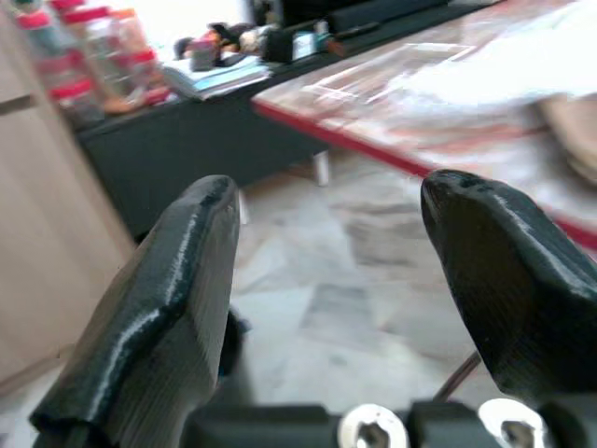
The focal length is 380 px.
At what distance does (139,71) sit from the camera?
3.520ft

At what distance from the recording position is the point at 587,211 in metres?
0.20

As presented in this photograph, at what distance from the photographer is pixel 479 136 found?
0.28m

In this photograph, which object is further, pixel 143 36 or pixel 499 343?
pixel 143 36

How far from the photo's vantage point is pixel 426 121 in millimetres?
318

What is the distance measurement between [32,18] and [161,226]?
1102mm

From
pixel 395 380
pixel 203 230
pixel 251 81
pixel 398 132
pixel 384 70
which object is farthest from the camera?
pixel 251 81

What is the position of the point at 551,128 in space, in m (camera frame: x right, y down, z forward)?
(0.186, -0.066, 0.274)

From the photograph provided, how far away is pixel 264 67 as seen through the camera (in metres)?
1.09

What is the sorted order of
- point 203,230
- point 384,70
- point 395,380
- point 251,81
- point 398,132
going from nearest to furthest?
point 203,230
point 398,132
point 384,70
point 395,380
point 251,81

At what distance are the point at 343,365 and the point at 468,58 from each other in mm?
744

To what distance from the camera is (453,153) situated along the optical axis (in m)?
0.27

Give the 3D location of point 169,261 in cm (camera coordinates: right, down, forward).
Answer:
(-2.0, 0.7, 6.0)

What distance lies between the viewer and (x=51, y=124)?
2.637 ft

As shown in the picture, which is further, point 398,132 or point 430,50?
point 430,50

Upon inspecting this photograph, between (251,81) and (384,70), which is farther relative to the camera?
(251,81)

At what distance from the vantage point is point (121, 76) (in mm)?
1039

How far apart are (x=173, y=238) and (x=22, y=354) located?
45.44 inches

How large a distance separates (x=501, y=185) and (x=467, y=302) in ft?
0.08

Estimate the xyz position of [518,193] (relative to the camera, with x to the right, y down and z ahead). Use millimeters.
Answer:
(42, -5, 71)

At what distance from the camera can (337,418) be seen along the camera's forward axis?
0.05 metres

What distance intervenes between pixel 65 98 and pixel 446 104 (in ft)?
3.06

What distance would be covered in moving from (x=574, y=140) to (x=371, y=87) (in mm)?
220
